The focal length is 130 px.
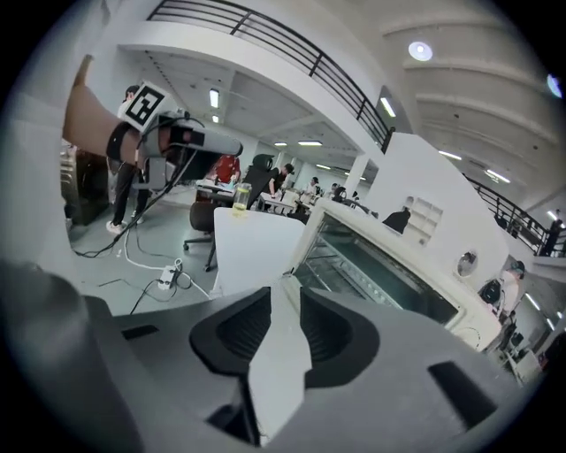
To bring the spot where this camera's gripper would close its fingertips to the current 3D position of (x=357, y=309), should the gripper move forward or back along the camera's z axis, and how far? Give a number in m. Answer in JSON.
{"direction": "back", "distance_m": 0.043}

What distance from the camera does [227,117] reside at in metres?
3.953

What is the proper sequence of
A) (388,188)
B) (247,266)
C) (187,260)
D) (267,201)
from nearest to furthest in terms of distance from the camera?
(247,266), (187,260), (267,201), (388,188)

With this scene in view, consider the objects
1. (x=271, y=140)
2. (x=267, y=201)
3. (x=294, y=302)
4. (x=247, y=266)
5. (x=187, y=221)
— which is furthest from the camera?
(x=271, y=140)

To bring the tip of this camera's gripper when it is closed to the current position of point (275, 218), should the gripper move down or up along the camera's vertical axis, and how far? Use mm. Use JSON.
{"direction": "up", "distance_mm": 80}

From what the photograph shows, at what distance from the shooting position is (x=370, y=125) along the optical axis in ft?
8.784

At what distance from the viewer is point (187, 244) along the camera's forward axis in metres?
1.201

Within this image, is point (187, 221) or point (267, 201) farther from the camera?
point (267, 201)

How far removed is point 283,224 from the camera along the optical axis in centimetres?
81.2

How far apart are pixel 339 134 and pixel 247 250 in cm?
374.3

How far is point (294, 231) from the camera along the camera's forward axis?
2.538ft

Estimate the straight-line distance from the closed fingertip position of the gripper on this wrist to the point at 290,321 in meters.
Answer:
0.251

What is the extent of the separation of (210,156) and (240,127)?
243.96 inches

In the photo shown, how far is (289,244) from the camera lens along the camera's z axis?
24.25 inches

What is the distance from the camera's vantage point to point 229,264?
14.82 inches

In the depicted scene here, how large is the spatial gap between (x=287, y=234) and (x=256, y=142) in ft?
19.924

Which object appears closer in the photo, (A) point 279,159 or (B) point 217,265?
(B) point 217,265

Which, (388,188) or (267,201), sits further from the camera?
(388,188)

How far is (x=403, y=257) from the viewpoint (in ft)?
0.517

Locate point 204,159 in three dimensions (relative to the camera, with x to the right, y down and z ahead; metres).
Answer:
(-0.120, -0.094, 0.171)

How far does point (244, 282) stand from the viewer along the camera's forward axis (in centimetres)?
33.6

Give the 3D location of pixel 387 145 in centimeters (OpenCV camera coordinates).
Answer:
(305.9, -227.1, 299.4)

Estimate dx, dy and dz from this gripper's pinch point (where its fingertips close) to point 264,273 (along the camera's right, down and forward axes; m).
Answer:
(-0.054, 0.108, 0.289)

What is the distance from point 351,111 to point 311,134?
146.5cm

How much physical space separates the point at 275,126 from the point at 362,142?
2856 mm

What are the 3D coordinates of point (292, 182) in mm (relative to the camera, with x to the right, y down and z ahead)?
(370, -1848, 6018)

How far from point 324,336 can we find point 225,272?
0.338m
